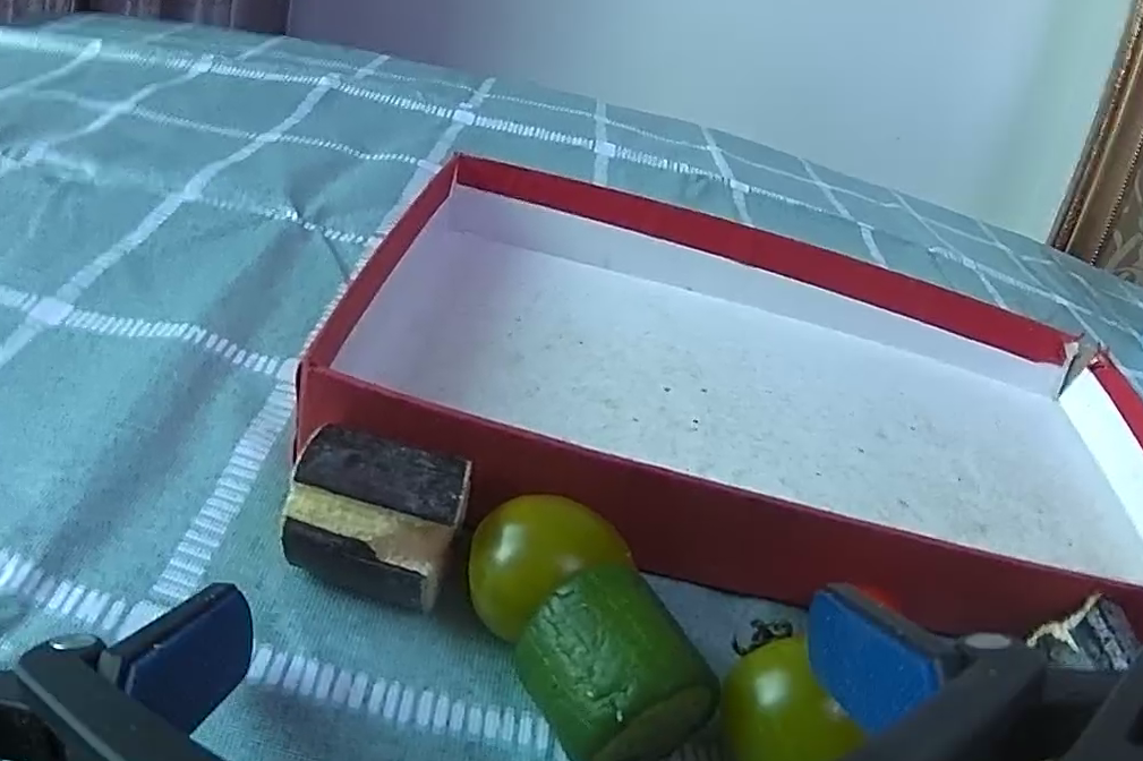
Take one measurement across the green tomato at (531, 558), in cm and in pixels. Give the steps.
Physical size ≈ 3.2 cm
Opposite edges: (470, 597), (598, 516)
Size in the image = √((598 − 470)² + (597 − 516)²) = 151 px
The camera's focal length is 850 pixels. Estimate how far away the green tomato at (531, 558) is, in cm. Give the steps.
Distance = focal length × physical size / size in the image = 850 × 3.2 / 151 = 18.0 cm
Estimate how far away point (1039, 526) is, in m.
0.267
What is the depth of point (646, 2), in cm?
110.1
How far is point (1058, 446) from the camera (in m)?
0.323
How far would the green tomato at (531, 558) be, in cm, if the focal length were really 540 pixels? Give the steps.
Distance = focal length × physical size / size in the image = 540 × 3.2 / 151 = 11.4 cm
